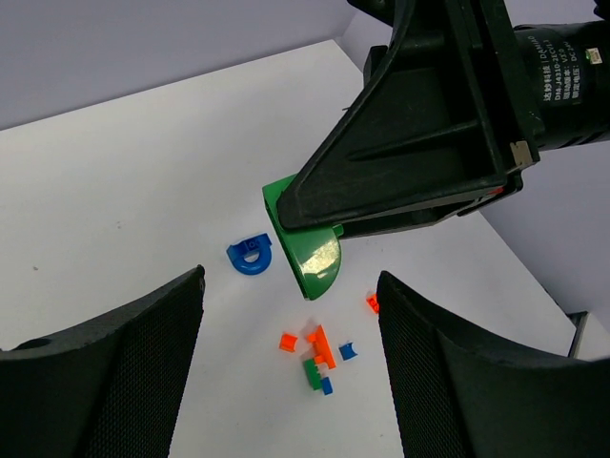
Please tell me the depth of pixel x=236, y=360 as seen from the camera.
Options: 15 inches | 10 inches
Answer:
15 inches
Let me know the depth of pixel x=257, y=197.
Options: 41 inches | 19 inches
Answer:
19 inches
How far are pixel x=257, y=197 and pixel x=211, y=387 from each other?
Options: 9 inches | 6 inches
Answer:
9 inches
